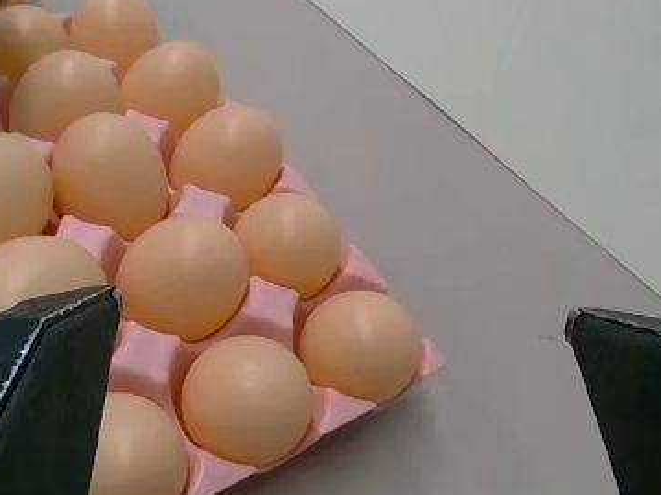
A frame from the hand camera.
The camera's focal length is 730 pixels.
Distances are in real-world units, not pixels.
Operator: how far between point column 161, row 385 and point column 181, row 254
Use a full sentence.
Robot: The distance from point column 161, row 385 to point column 181, row 254 is 0.04 m.
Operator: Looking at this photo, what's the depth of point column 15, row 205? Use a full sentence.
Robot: Relative to the camera, point column 15, row 205 sits at a depth of 0.22 m.
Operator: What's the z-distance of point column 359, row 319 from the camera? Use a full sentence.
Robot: Point column 359, row 319 appears at a camera distance of 0.23 m.
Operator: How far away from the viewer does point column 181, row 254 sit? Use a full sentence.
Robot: Relative to the camera, point column 181, row 254 sits at a depth of 0.23 m.
